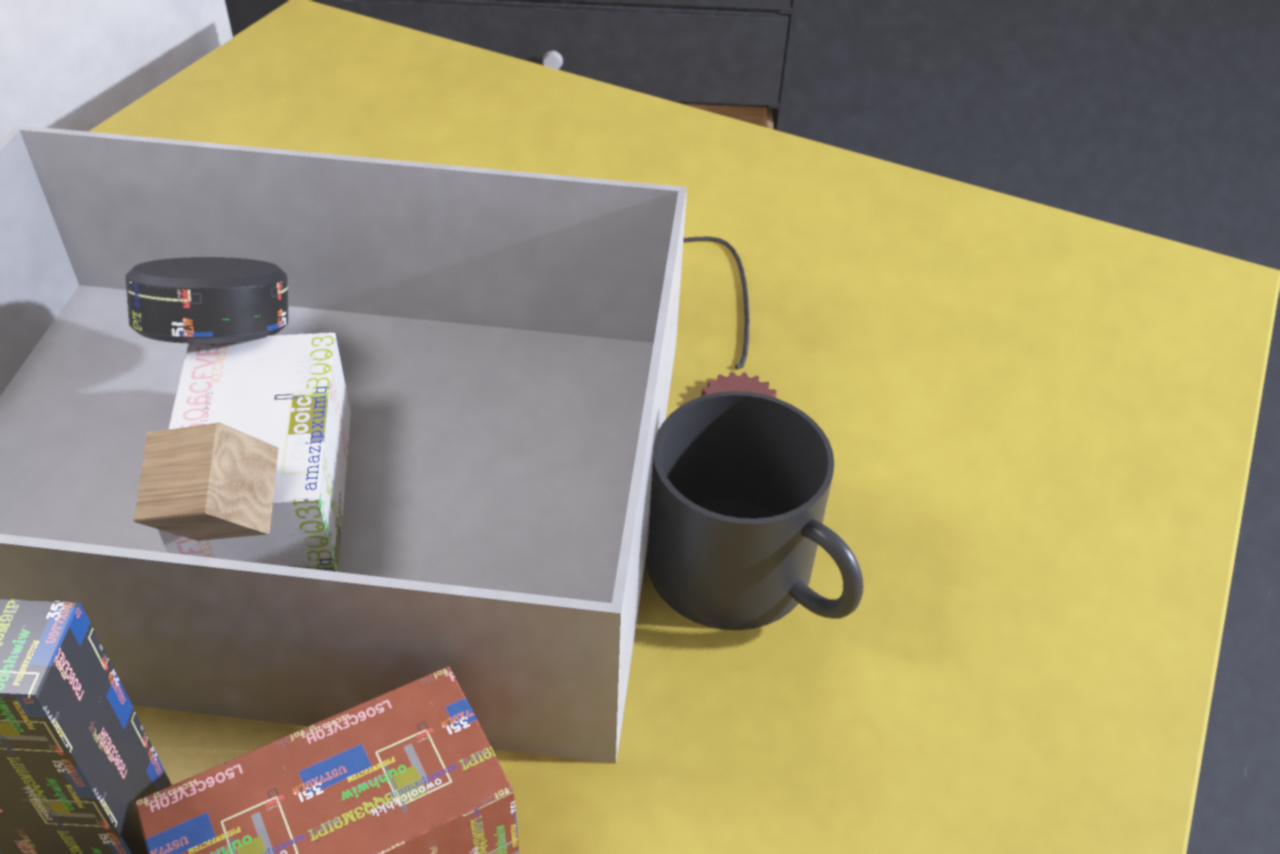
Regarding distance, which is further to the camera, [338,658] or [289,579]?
[338,658]

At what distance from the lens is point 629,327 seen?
762mm

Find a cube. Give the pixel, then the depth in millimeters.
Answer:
[207,482], 538 millimeters

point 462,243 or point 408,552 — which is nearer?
point 408,552

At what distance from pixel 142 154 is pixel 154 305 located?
129mm

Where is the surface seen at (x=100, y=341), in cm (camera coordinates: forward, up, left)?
(75.3, 5.4, 33.9)

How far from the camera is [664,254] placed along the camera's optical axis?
71.8 centimetres

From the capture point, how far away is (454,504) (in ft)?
2.191

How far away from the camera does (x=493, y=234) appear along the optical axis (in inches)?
28.41

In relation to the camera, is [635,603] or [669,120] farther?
[669,120]

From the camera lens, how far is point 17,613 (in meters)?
0.407

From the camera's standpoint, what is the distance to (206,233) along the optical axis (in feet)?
2.450

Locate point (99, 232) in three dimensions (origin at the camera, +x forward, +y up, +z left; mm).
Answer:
(756, 123, 341)

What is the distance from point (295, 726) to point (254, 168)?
13.05 inches

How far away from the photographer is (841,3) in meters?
2.638

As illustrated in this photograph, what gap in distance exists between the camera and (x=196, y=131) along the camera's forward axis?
0.929m

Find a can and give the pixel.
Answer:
[207,300]

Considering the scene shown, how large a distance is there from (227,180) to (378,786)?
40.8 centimetres

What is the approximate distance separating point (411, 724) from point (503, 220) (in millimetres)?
334
